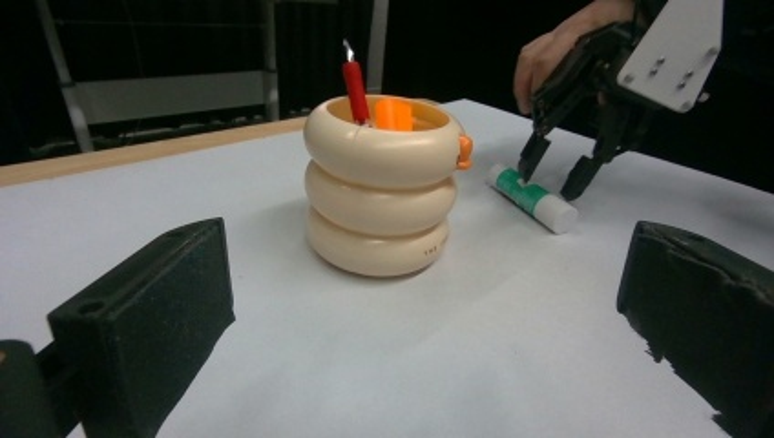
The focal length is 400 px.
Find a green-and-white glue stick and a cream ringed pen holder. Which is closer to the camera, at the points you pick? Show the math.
Green-and-white glue stick: at (544, 205), depth ≈ 33.9 cm
Cream ringed pen holder: at (380, 187), depth ≈ 22.8 cm
Depths: 22.8 < 33.9
Closer: cream ringed pen holder
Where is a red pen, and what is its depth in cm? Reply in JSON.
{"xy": [353, 75], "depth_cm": 26.3}
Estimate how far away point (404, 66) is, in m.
1.565
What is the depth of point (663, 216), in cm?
39.0
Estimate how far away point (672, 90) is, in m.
0.267
